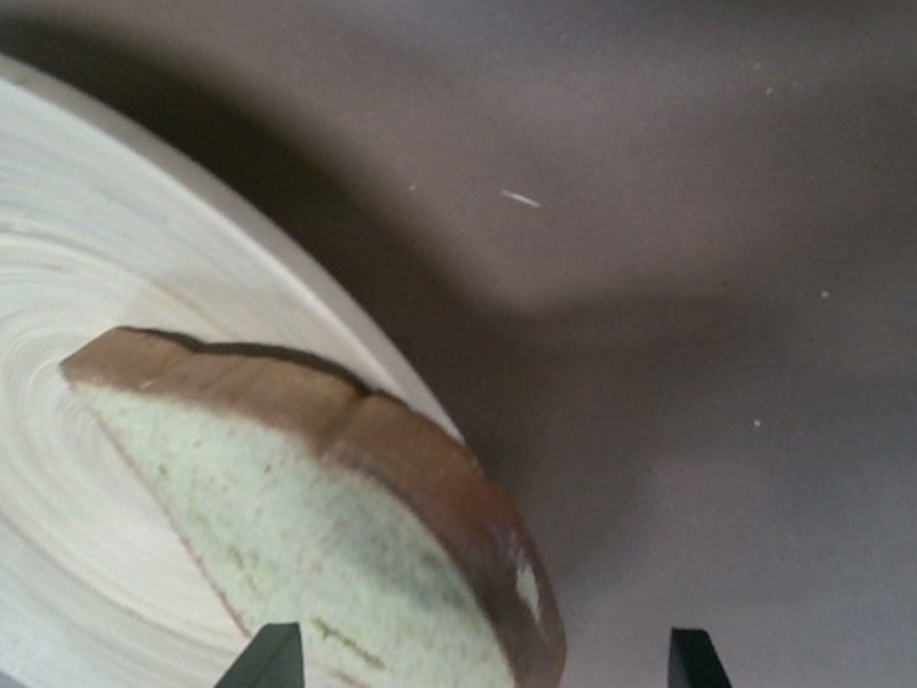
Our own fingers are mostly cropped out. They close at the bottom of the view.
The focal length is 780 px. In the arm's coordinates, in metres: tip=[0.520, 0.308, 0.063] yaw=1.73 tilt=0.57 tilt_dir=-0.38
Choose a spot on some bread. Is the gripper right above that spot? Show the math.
Bread: at (318, 534)
Going straight down, the gripper lands at: (498, 642)
Offset right in the picture: about -0.051 m
Offset up in the picture: about 0.005 m
Picture right, in the arm's axes = (cos(yaw), sin(yaw)) = (cos(1.73), sin(1.73)) = (-0.159, 0.987)
Picture up, in the arm's axes = (-sin(yaw), cos(yaw)) = (-0.987, -0.159)
Move = offset right * picture right + offset up * picture up = -0.051 * (-0.159, 0.987) + 0.005 * (-0.987, -0.159) = (0.003, -0.051) m
Goal = tip + move = (0.520, 0.308) + (0.003, -0.051) = (0.523, 0.257) m
Length of the move = sqrt(0.003^2 + (-0.051)^2) = 0.051 m
Lined up (within 0.02 m)? 0.051 >= 0.02, so no
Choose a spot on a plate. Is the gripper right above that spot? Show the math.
Plate: at (17, 396)
Going straight down, the gripper lands at: (498, 642)
Offset right in the picture: about -0.196 m
Offset up in the picture: about -0.012 m (measured parallel to the ground, though from here the point appears above the landing spot)
Picture right, in the arm's axes = (cos(yaw), sin(yaw)) = (cos(1.73), sin(1.73)) = (-0.159, 0.987)
Picture up, in the arm's axes = (-sin(yaw), cos(yaw)) = (-0.987, -0.159)
Move = offset right * picture right + offset up * picture up = -0.196 * (-0.159, 0.987) + (-0.012) * (-0.987, -0.159) = (0.043, -0.192) m
Goal = tip + move = (0.520, 0.308) + (0.043, -0.192) = (0.563, 0.116) m
Length of the move = sqrt(0.043^2 + (-0.192)^2) = 0.197 m
Lined up (within 0.02 m)? 0.197 >= 0.02, so no
